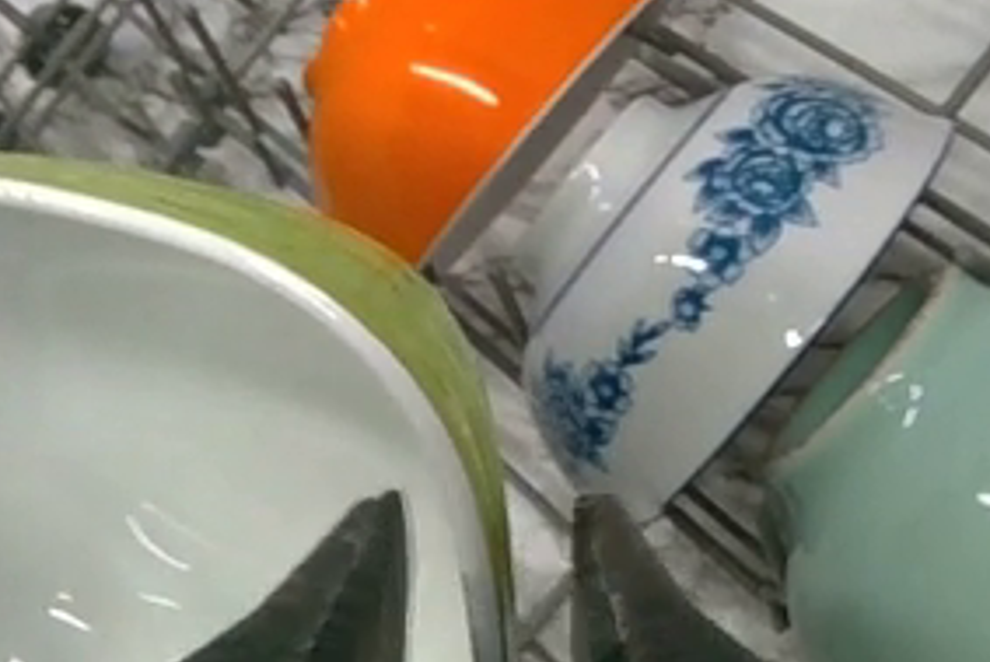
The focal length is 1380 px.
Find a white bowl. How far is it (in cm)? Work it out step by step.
Pixel: (708, 236)
Endpoints: (542, 436), (833, 81)
Apparent span = √((833 - 542)² + (436 - 81)²) = 459 px
Actual span ≈ 9.4 cm
Distance from the camera = focal length × actual span / apparent span = 1380 × 9.4 / 459 = 28.3 cm
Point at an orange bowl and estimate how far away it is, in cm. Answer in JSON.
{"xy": [467, 50], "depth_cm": 30.6}
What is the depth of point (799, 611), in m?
0.260
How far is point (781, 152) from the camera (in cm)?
26.4
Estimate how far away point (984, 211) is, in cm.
37.7
